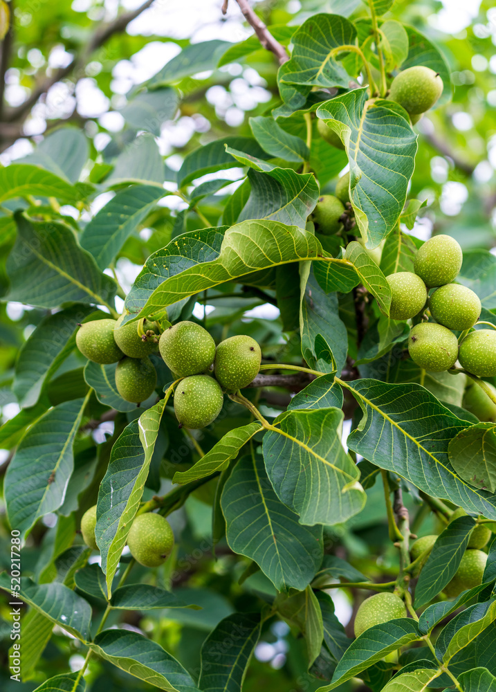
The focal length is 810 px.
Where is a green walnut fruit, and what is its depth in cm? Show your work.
Position in the image: (187, 349)
Endpoints: (163, 333), (210, 365)
Span in the image = sqrt((210 - 163)**2 + (365 - 333)**2) = 57 px
True span ~ 4.3 cm
Depth = focal length * true span / span in the image = 810 * 4.3 / 57 = 61.1 cm
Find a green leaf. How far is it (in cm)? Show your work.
Position in the image: (125, 486)
Endpoints: (108, 597), (161, 399)
Span in the image = sqrt((161 - 108)**2 + (597 - 399)**2) = 205 px
True span ~ 15.3 cm
Depth = focal length * true span / span in the image = 810 * 15.3 / 205 = 60.5 cm
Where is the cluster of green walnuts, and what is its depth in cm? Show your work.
Position in the image: (178, 358)
Endpoints: (76, 340), (250, 381)
Span in the image = sqrt((250 - 76)**2 + (381 - 340)**2) = 179 px
True span ~ 13.9 cm
Depth = focal length * true span / span in the image = 810 * 13.9 / 179 = 62.9 cm
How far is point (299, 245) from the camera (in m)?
0.614
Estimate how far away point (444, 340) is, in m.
0.650
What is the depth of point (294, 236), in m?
0.603
